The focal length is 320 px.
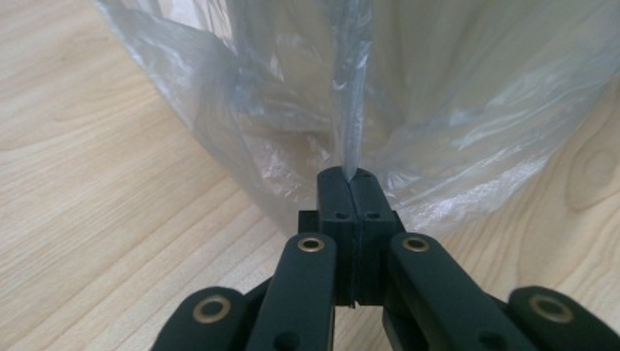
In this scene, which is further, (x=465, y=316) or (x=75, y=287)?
(x=75, y=287)

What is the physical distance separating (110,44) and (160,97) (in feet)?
0.232

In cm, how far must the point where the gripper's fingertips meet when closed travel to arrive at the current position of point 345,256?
3.5

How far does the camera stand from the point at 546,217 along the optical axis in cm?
14.1

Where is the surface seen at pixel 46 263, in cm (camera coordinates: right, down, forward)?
(-11.6, 3.8, 13.7)

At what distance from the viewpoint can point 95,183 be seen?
158 millimetres

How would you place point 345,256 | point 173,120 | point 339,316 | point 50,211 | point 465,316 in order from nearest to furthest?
point 465,316
point 345,256
point 339,316
point 50,211
point 173,120

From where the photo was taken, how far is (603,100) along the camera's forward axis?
6.95 inches

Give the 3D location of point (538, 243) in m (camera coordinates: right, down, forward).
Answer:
(0.097, 0.029, 0.135)

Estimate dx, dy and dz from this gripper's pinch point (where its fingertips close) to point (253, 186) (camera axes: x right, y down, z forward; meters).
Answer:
(-0.037, -0.002, 0.037)

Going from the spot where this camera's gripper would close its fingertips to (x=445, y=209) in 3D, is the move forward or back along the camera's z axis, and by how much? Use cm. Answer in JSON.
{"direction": "forward", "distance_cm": 2.2}

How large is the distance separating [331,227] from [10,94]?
0.228 meters

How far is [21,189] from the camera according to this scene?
0.515ft

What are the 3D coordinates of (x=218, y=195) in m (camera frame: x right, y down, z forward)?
(-0.045, 0.009, 0.153)

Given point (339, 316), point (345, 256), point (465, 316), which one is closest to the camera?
point (465, 316)

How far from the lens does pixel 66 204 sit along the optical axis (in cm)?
15.2

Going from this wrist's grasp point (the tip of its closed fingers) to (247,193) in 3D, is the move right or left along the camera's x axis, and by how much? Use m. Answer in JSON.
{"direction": "left", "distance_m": 0.040}

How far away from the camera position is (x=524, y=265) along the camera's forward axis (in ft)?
0.427

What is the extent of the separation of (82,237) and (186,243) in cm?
4.9

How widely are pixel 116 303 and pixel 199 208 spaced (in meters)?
0.050

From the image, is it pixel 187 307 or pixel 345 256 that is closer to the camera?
pixel 187 307

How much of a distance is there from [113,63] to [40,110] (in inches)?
1.98

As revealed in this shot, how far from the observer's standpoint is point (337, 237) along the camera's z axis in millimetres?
81

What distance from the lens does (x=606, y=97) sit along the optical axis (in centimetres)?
17.8

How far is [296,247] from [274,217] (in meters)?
0.070

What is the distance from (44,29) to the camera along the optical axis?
0.227 meters

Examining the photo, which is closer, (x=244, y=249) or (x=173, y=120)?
(x=244, y=249)
